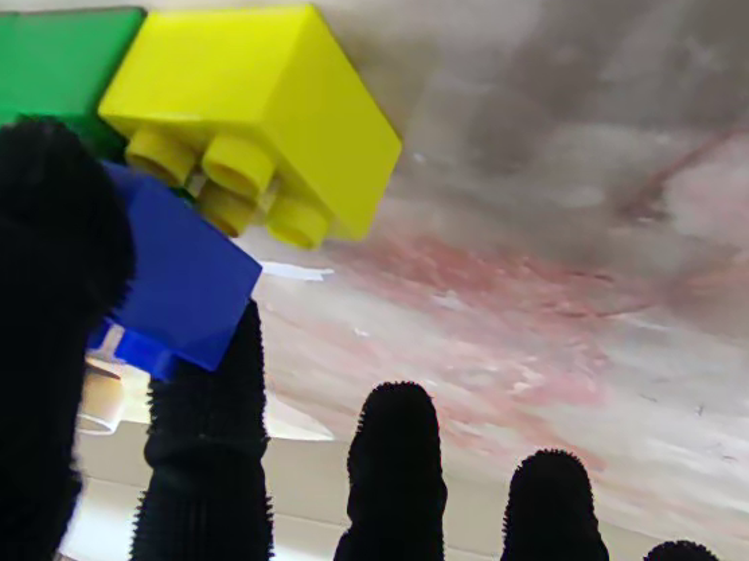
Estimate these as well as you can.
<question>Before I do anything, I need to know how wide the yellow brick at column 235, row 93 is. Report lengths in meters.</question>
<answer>Roughly 0.045 m.</answer>
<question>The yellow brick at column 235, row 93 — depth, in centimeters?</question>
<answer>About 10.1 cm from the camera.</answer>
